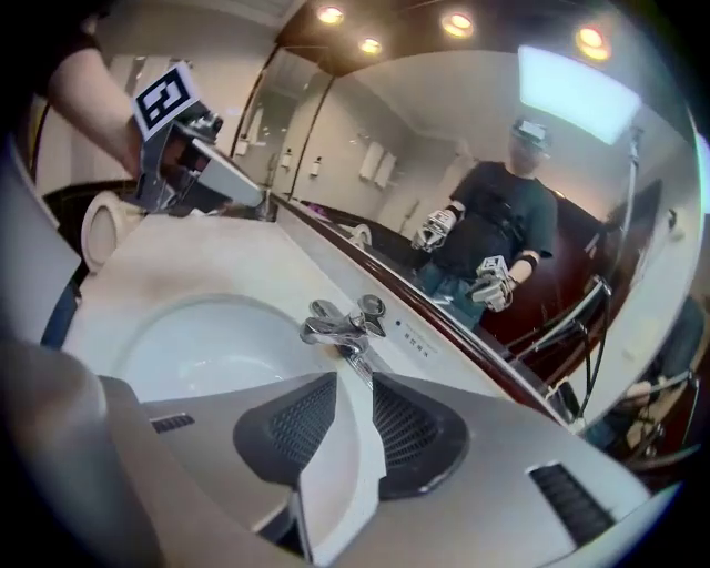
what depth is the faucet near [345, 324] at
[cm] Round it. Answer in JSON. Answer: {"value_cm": 25}
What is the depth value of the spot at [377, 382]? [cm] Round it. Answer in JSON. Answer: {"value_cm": 10}
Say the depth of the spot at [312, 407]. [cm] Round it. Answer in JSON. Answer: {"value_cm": 8}
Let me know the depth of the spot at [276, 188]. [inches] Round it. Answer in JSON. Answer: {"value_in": 47}
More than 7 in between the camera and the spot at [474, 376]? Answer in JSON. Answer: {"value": true}
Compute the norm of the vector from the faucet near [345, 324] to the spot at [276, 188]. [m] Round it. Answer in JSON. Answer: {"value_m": 1.44}
